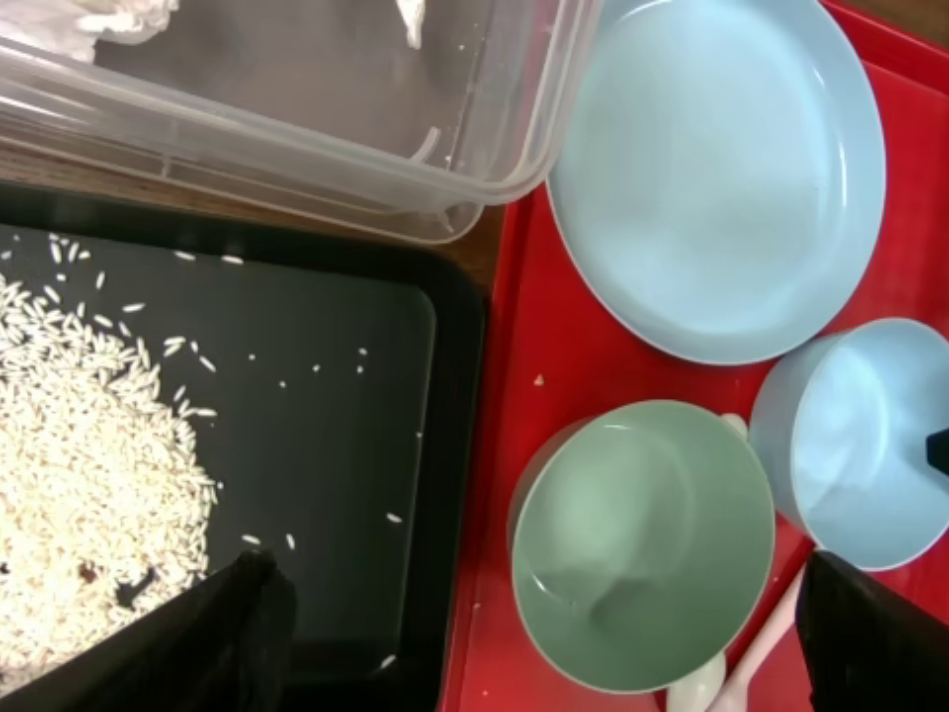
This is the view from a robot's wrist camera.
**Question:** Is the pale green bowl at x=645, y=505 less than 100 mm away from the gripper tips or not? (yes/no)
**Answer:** No.

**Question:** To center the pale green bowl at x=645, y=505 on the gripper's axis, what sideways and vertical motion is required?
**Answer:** It's 47 mm right and 125 mm down in the gripper's frame.

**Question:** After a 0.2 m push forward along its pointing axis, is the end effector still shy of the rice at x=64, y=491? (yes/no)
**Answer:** No.

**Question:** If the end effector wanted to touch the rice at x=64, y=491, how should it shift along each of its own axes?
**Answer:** Using the gripper's own axes, the move from the fingertips to the rice at x=64, y=491 is 169 mm left, 69 mm down and 109 mm forward.

